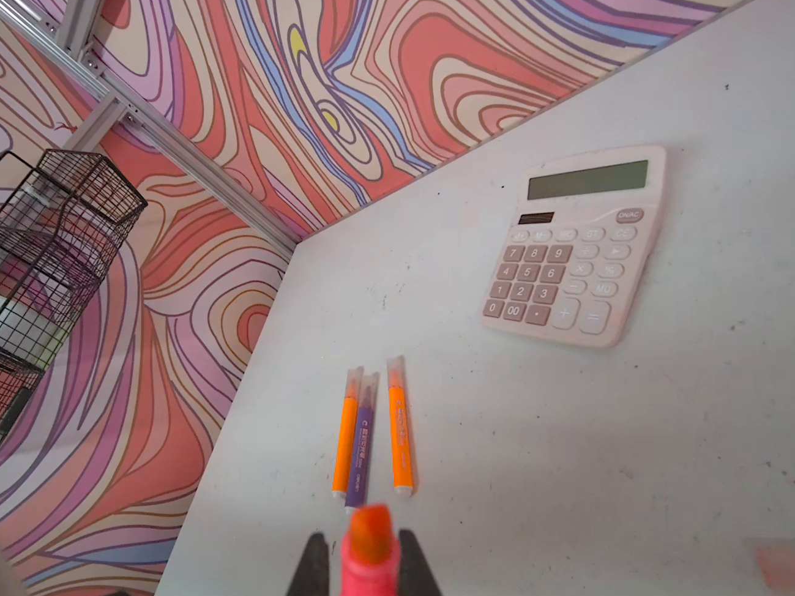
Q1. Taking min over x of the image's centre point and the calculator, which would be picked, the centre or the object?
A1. the centre

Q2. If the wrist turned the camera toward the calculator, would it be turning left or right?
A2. right

